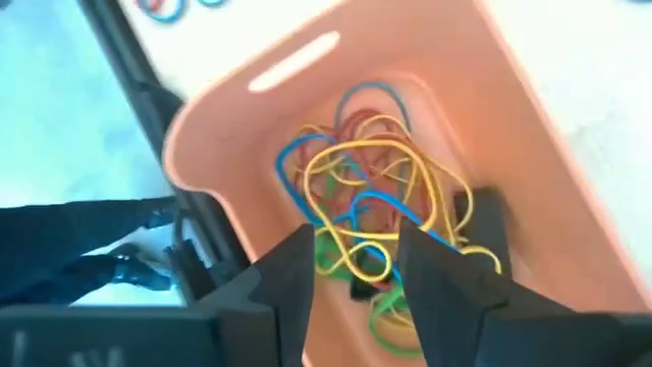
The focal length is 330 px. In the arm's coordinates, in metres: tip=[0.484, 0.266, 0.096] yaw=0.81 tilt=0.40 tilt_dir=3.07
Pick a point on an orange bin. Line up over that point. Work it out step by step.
Orange bin: pixel (424, 45)
Spot straight below the gripper: (380, 211)
Gap right in the picture ≈ 0.022 m
Gap up in the picture ≈ 0.083 m
Picture right, in the arm's axes = (cos(yaw), sin(yaw)) = (cos(0.81), sin(0.81)) = (0.689, 0.724)
Picture up, in the arm's axes = (-sin(yaw), cos(yaw)) = (-0.724, 0.689)
Move = gap right × picture right + gap up × picture up = 0.022 × (0.689, 0.724) + 0.083 × (-0.724, 0.689) = (-0.045, 0.073) m
New position = tip + move = (0.484, 0.266) + (-0.045, 0.073) = (0.439, 0.339) m
Distance to move = √((-0.045)² + 0.073²) = 0.086 m
Lined up to begin with (within 0.02 m)? 0.086 ≥ 0.02, so no
